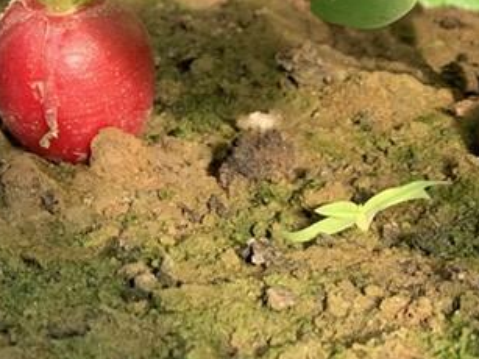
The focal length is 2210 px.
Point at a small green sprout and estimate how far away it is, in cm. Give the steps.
Position in the image: (361, 211)
Opposite edges: (286, 238), (443, 181)
Span in pixels = √((443 − 286)² + (238 − 181)²) = 167 px
Actual span ≈ 2.7 cm
Distance = focal length × actual span / span in pixels = 2210 × 2.7 / 167 = 35.7 cm
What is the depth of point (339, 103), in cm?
40.1
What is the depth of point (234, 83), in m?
0.42
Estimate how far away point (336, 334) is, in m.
0.34
